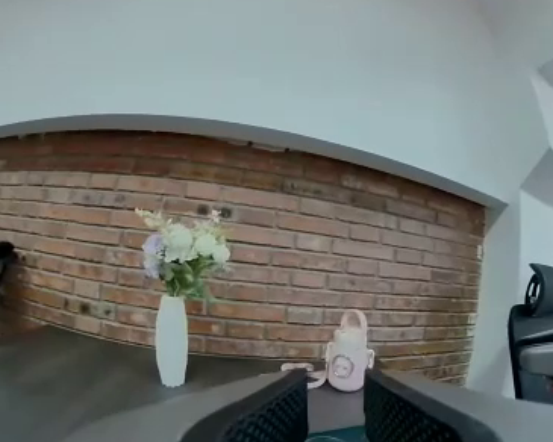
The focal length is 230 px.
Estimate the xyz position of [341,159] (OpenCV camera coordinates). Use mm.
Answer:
(216, -217, 770)

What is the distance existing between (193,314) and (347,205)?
23.69 inches

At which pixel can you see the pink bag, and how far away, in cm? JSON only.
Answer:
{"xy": [347, 353], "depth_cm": 45.6}

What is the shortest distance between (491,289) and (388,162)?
2.324 feet

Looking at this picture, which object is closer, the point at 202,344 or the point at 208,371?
the point at 208,371

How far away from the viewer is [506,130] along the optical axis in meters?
0.69

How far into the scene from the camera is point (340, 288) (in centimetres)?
69.5

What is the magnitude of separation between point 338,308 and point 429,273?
0.39 meters

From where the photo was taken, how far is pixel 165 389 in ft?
1.40

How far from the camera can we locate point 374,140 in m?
0.64

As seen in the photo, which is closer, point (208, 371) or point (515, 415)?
point (515, 415)

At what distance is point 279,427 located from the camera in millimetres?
74

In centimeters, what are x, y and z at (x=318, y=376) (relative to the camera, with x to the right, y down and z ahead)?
(9.7, 41.4, 51.7)

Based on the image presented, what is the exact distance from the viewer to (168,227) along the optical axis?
44.7cm

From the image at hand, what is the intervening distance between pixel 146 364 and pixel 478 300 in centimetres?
125.1

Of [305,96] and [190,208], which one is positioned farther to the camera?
[190,208]

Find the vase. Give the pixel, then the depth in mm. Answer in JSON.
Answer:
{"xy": [171, 339], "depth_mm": 465}

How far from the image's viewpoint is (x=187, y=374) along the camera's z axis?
0.51 meters

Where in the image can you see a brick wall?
[46, 230]

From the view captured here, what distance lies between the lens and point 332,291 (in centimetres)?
69.2
